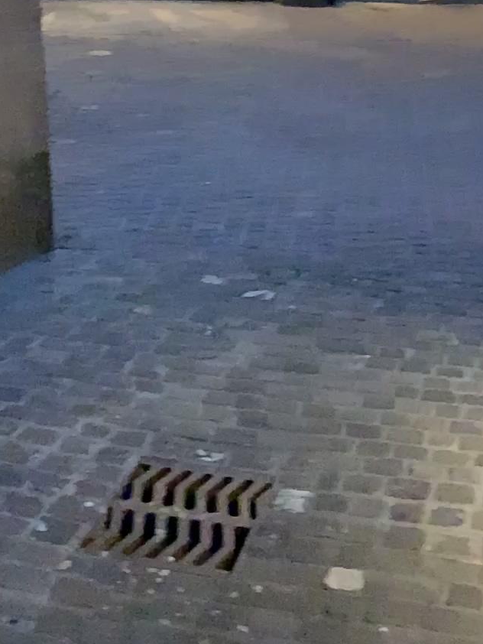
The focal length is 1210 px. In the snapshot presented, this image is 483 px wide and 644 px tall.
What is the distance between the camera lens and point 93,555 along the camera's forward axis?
2.72 metres

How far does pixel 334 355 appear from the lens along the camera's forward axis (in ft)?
12.7

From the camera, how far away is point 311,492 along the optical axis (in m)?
3.03

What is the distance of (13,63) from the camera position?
4.37 m

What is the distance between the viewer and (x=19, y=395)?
11.3ft

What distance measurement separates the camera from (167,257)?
15.7 ft

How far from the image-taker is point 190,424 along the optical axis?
11.1ft

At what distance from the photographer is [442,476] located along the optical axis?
3099 millimetres

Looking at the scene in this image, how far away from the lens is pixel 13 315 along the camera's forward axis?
13.4 ft
